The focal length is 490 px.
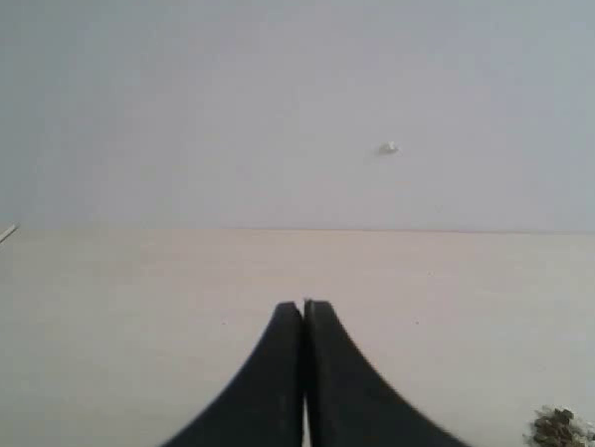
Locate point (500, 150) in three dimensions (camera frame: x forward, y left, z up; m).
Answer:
(0.645, -0.267, 0.096)

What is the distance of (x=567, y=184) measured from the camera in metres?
0.672

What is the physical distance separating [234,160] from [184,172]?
0.228ft

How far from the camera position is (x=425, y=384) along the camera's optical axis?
433mm

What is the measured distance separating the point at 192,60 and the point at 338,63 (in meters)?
0.175

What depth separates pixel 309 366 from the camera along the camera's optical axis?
3.75 inches

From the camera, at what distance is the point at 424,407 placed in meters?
0.409

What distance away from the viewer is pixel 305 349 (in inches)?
3.77

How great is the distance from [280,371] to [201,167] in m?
0.589

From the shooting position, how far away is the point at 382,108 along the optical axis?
2.011 ft

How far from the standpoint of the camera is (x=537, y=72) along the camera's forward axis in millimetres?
593

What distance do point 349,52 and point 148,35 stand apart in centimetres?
23.5

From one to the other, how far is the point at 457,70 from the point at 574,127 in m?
0.178

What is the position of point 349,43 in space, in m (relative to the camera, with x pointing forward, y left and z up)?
(0.572, -0.061, 0.212)

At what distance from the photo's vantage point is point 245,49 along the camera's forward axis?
574mm

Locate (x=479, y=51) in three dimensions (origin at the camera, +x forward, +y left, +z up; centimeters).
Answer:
(57.9, -21.5, 20.4)

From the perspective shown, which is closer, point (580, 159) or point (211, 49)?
point (211, 49)

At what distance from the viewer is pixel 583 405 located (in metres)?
0.416

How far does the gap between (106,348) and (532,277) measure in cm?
48.9

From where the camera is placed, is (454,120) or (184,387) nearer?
(184,387)

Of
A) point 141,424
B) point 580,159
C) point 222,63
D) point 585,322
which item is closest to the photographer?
point 141,424

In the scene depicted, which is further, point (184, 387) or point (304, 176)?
point (304, 176)

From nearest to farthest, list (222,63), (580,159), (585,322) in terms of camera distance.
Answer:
1. (585,322)
2. (222,63)
3. (580,159)
